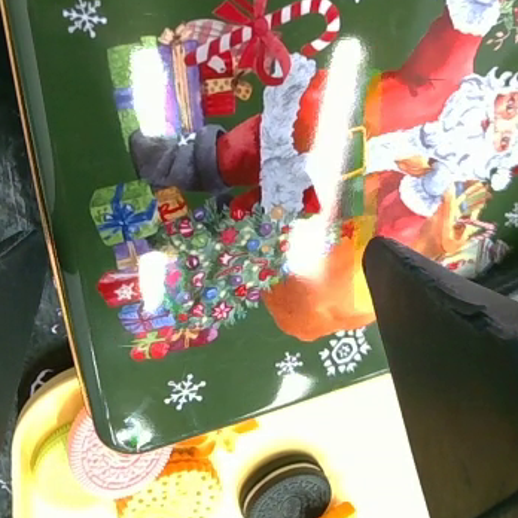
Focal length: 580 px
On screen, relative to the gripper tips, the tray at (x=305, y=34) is higher.
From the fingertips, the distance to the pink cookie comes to 13.7 cm.
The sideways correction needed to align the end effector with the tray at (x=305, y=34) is 2.4 cm right.
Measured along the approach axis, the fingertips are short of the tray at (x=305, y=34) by 3.3 cm.
